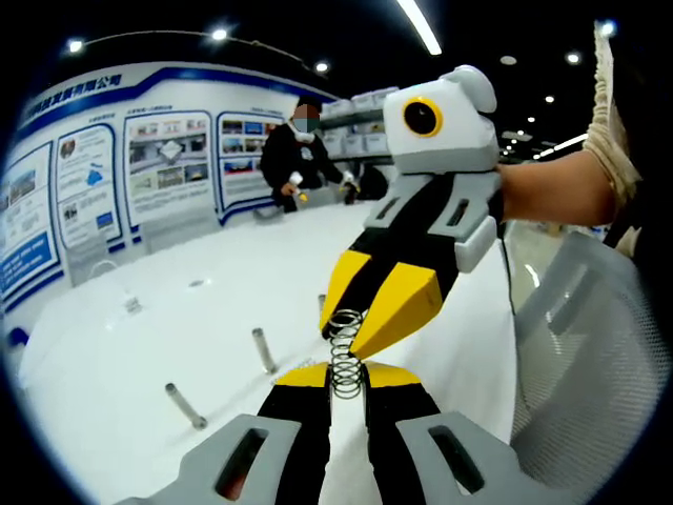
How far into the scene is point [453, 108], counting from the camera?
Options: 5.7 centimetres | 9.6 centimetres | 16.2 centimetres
9.6 centimetres
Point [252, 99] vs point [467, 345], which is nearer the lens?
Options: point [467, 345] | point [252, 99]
point [467, 345]
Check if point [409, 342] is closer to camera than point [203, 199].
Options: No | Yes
Yes
